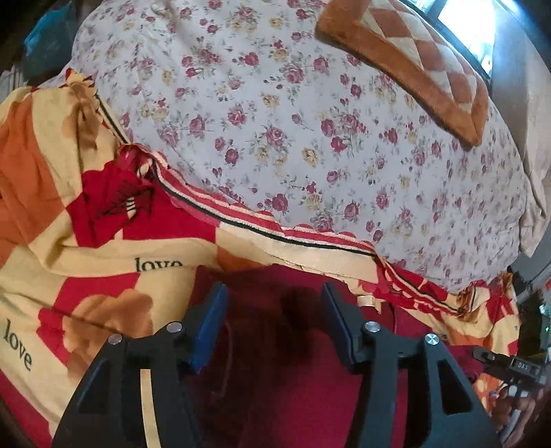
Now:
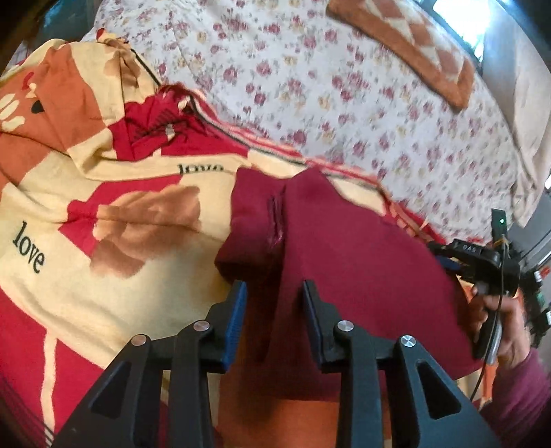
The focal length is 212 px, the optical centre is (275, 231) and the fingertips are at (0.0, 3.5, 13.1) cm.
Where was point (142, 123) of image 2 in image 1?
[100, 200]
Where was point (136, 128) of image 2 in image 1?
[96, 205]
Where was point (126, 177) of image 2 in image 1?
[87, 274]
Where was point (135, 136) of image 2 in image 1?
[95, 214]
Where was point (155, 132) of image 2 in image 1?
[115, 208]
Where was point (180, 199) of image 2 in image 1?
[135, 312]
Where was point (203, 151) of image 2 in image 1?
[166, 233]
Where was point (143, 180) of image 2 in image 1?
[103, 279]
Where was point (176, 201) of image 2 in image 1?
[131, 314]
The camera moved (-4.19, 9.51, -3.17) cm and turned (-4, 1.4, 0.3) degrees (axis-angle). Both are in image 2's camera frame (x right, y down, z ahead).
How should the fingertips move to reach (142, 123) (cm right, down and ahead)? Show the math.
Same point in image 1: (100, 200)
Lens distortion: too large to triangulate
Estimated depth ≈ 21.6 cm
Right of the camera ≈ -17.9 cm
Down from the camera ≈ -14.4 cm
From the fingertips = (right, down, depth) − fingertips = (-17.9, -14.4, 21.6) − (0.0, 3.5, 13.1) = (-17.9, -17.9, 8.5) cm
Between the fingers? no
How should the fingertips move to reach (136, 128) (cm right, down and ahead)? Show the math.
Same point in image 1: (96, 205)
Lens distortion: too large to triangulate
Estimated depth ≈ 21.6 cm
Right of the camera ≈ -18.7 cm
Down from the camera ≈ -13.8 cm
From the fingertips = (right, down, depth) − fingertips = (-18.7, -13.8, 21.6) − (0.0, 3.5, 13.1) = (-18.7, -17.3, 8.5) cm
Between the fingers? no
